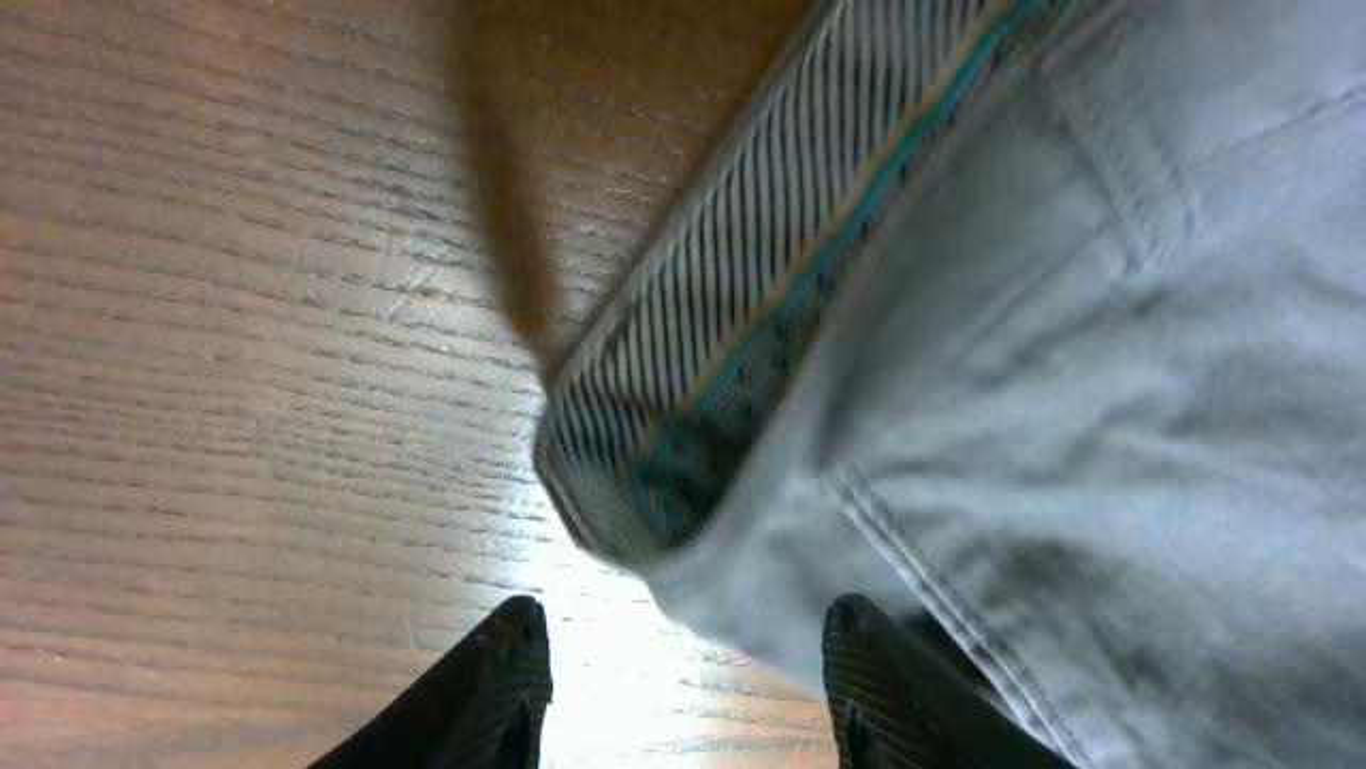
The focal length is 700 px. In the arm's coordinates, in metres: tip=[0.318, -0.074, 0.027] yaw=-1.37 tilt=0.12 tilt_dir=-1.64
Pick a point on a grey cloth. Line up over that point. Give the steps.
Grey cloth: at (1055, 460)
Where the gripper would land: (659, 472)
Error right in the picture ≈ 0.076 m
Error up in the picture ≈ 0.000 m
Picture right, in the arm's axes = (cos(yaw), sin(yaw)) = (cos(-1.37), sin(-1.37)) = (0.199, -0.980)
Picture up, in the arm's axes = (-sin(yaw), cos(yaw)) = (0.980, 0.199)
Move = error right × picture right + error up × picture up = 0.076 × (0.199, -0.980) + 0.000 × (0.980, 0.199) = (0.015, -0.074) m
Goal = tip + move = (0.318, -0.074) + (0.015, -0.074) = (0.333, -0.148) m
Length of the move = √(0.015² + (-0.074)²) = 0.076 m
Lined up to begin with (within 0.02 m)? 0.076 ≥ 0.02, so no
